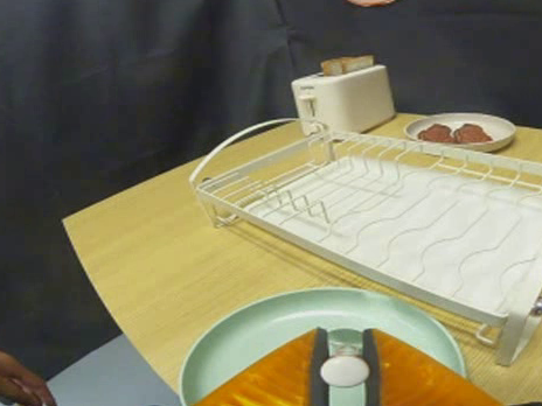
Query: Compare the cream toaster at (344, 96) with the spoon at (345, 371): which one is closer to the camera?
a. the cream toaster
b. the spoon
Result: b
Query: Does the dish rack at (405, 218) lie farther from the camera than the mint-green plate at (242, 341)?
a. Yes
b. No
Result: a
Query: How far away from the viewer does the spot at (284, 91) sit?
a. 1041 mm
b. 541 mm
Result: a
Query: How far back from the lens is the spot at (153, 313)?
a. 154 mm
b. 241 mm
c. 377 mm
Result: c
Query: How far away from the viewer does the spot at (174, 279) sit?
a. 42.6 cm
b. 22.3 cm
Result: a
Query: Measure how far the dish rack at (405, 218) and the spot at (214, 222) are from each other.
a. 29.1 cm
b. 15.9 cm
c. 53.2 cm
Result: a
